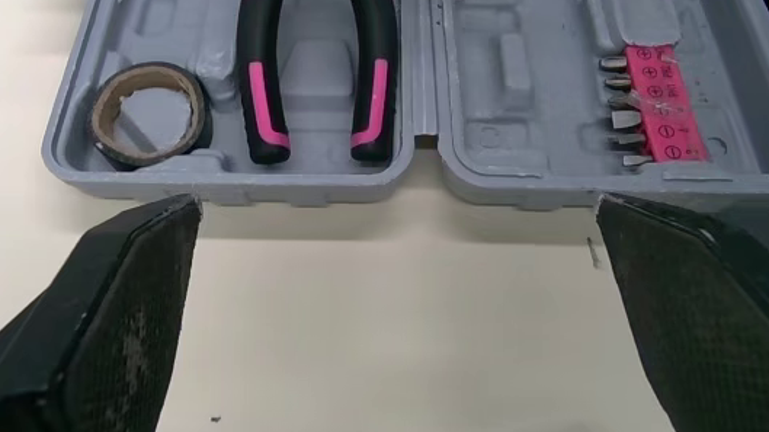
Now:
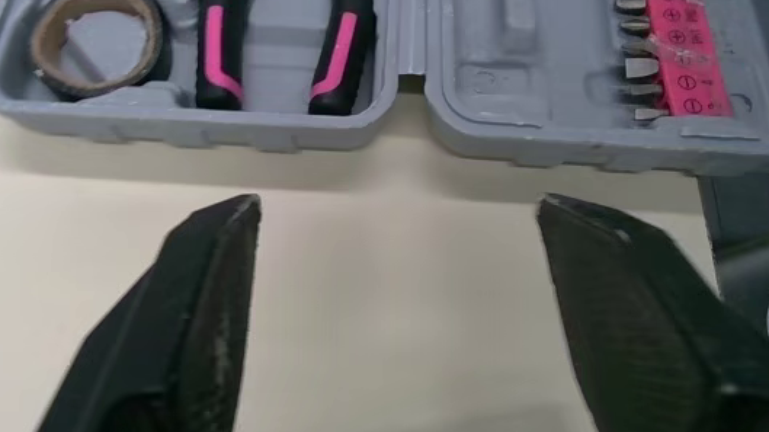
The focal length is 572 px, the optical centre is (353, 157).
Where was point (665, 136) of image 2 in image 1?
[649, 180]
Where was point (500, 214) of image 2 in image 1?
[510, 254]
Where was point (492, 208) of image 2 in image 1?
[502, 249]
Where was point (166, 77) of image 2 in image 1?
[208, 146]
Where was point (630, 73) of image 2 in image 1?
[616, 124]
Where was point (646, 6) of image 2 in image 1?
[626, 65]
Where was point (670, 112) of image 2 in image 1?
[654, 158]
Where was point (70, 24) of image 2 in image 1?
[122, 100]
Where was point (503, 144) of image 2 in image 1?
[509, 193]
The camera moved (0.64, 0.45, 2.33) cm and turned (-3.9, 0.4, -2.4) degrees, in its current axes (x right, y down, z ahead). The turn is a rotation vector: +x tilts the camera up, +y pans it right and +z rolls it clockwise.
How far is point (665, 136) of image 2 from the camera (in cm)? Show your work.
In image 1: (649, 180)
Lens distortion: small
Corrected for the turn = (649, 180) rotated by (3.9, -0.4, 2.4) degrees = (643, 153)
Disparity in x = 643 - 665 = -22 px
Pixels from centre = 643 - 353 = 290 px
Depth = (focal length * move right - pixels from centre * move ahead) / disparity = (572 * 0.64 - 290 * 2.33) / (-22) = (366.08 - 675.7) / (-22) = -309.62 / (-22) = 14.1 cm
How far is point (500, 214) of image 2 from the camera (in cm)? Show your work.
In image 1: (510, 254)
Lens distortion: small
Corrected for the turn = (510, 254) rotated by (3.9, -0.4, 2.4) degrees = (501, 221)
Disparity in y = 221 - 214 = 7 px, too small to triangulate
Depth by eye ~ 16.9 cm
